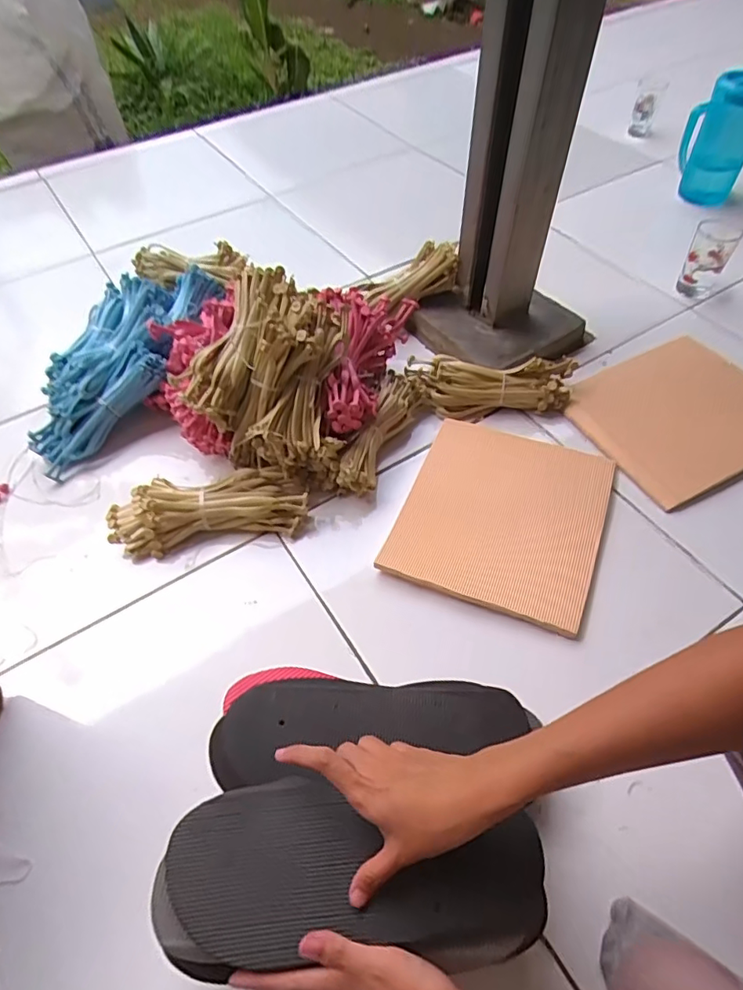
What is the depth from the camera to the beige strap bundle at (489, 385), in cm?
77.5
